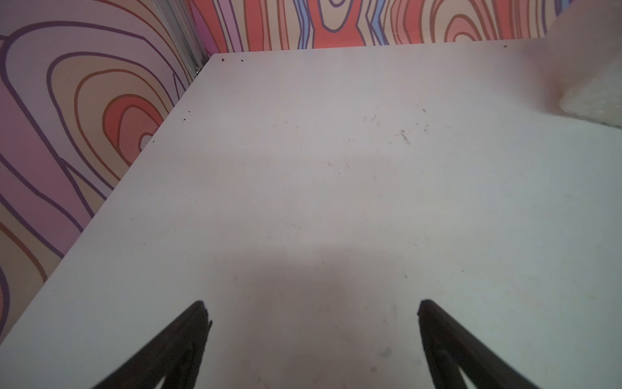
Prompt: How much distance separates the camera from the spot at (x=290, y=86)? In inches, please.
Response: 12.0 in

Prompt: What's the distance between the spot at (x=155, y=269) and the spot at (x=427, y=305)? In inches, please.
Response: 7.5 in

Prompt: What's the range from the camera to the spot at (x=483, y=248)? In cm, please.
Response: 15.6 cm

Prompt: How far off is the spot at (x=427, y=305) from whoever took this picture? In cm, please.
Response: 9.0 cm

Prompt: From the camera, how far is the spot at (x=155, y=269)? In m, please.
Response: 0.171 m

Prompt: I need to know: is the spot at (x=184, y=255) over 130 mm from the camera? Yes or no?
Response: Yes

